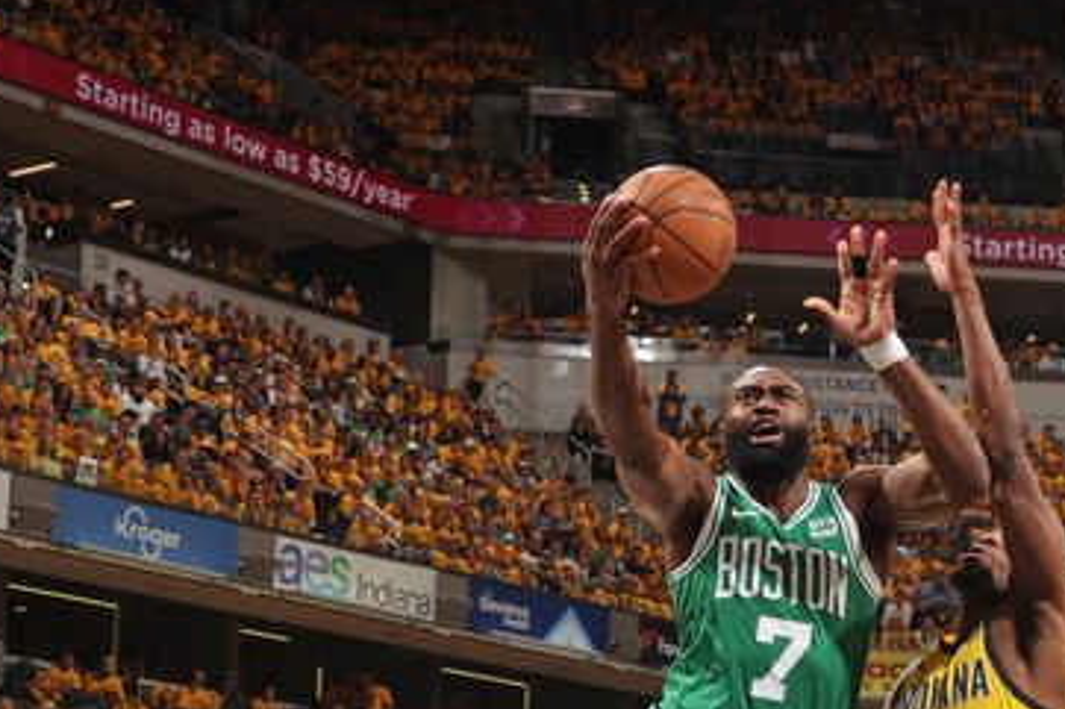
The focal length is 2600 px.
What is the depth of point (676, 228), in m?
6.465
